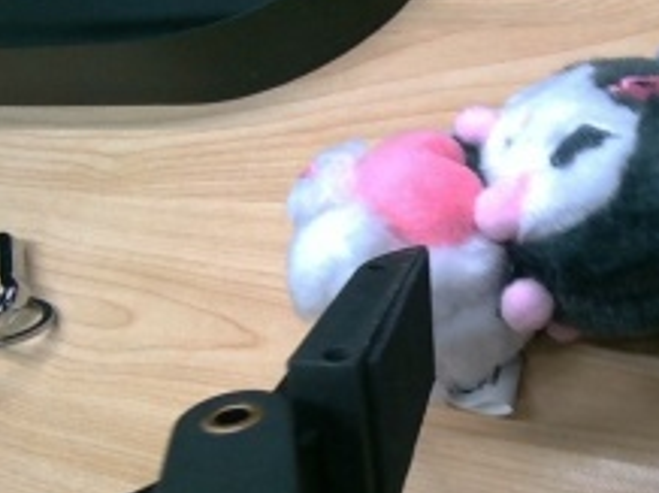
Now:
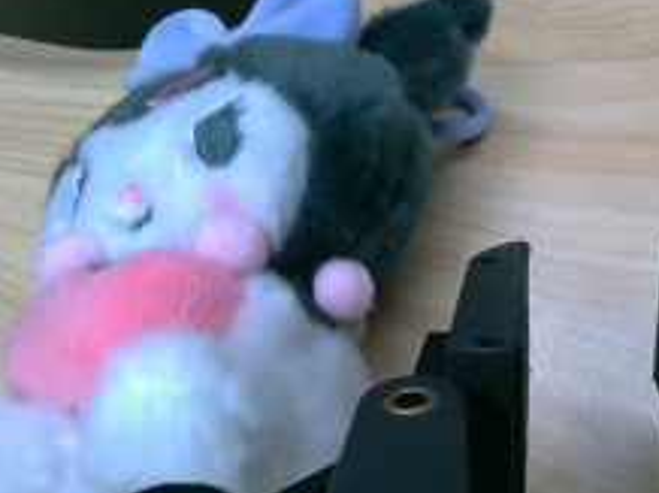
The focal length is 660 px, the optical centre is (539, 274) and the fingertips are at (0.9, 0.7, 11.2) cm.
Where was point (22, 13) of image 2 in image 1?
[161, 82]
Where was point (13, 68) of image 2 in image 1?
[155, 126]
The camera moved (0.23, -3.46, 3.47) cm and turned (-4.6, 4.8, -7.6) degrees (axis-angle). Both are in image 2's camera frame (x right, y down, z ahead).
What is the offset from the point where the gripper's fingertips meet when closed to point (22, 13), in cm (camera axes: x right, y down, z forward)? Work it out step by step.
Same point in image 1: (161, 82)
Lens distortion: small
With the camera's turn undone = (161, 82) rotated by (4.6, -4.8, 7.6) degrees = (106, -46)
Parallax in x = 106 − 22 = 84 px
Pixels from centre = 106 − 539 = -433 px
Depth = (focal length × move right − pixels from centre × move ahead) ÷ parallax = (660 × 0.23 − (-433) × 3.47) ÷ 84 = (151.8 − (-1502.51)) ÷ 84 = 1654.31 ÷ 84 = 19.7 cm
Right of the camera ≈ -15.6 cm
Down from the camera ≈ -7.9 cm
Offset = (right, down, depth) − fingertips = (-15.6, -7.9, 19.7) − (0.9, 0.7, 11.2) = (-16.5, -8.6, 8.5) cm
Between the fingers? no
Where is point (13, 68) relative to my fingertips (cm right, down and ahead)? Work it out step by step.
Same point in image 1: (155, 126)
Lens distortion: small
With the camera's turn undone = (155, 126) rotated by (4.6, -4.8, 7.6) degrees = (95, 2)
Parallax in x = 95 − 13 = 82 px
Pixels from centre = 95 − 539 = -444 px
Depth = (focal length × move right − pixels from centre × move ahead) ÷ parallax = (660 × 0.23 − (-444) × 3.47) ÷ 82 = (151.8 − (-1540.68)) ÷ 82 = 1692.48 ÷ 82 = 20.6 cm
Right of the camera ≈ -16.6 cm
Down from the camera ≈ -6.5 cm
Offset = (right, down, depth) − fingertips = (-16.6, -6.5, 20.6) − (0.9, 0.7, 11.2) = (-17.5, -7.2, 9.4) cm
Between the fingers? no
